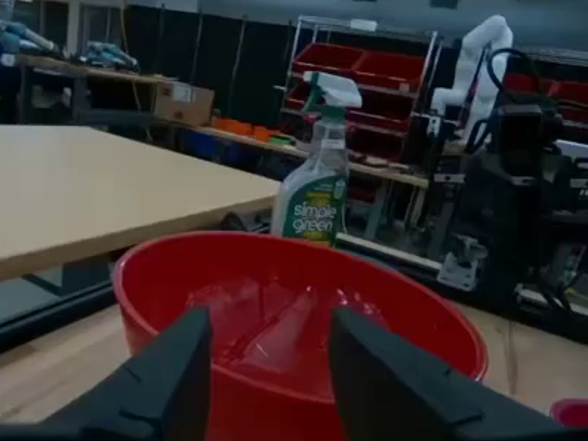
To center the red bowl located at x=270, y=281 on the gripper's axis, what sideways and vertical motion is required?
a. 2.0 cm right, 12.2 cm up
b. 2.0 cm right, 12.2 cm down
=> b. 2.0 cm right, 12.2 cm down
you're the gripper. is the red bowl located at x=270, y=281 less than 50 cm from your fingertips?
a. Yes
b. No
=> a. Yes
